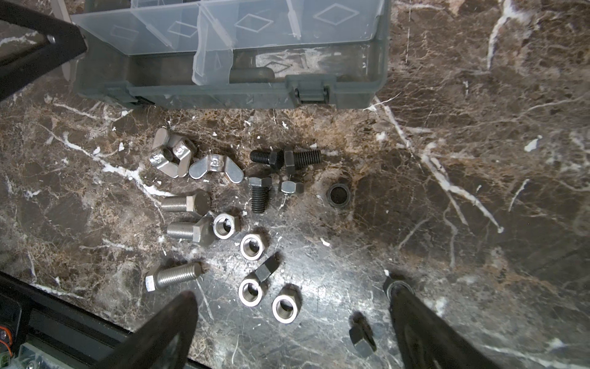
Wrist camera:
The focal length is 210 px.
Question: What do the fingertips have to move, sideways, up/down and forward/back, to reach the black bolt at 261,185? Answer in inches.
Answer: 1.2 left, 0.1 up and 4.2 forward

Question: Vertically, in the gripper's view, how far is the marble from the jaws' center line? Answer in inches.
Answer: 1.0 up

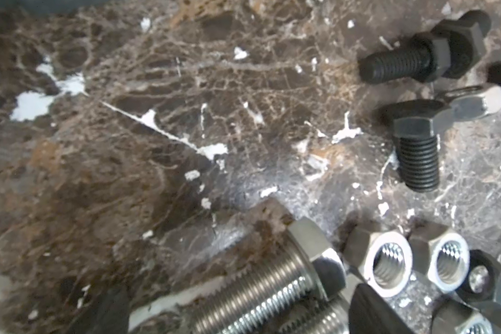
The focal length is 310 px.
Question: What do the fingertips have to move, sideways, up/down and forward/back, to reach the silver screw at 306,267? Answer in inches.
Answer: 0.9 right, 0.2 up and 0.3 forward

